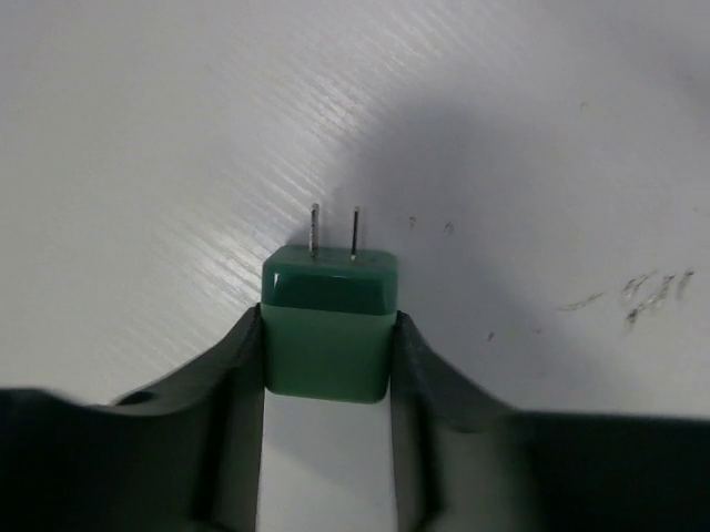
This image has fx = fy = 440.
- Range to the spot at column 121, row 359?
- about 6.5 in
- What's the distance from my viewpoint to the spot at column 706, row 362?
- about 5.8 in
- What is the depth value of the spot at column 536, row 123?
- about 5.2 in
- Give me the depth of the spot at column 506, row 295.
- about 5.8 in
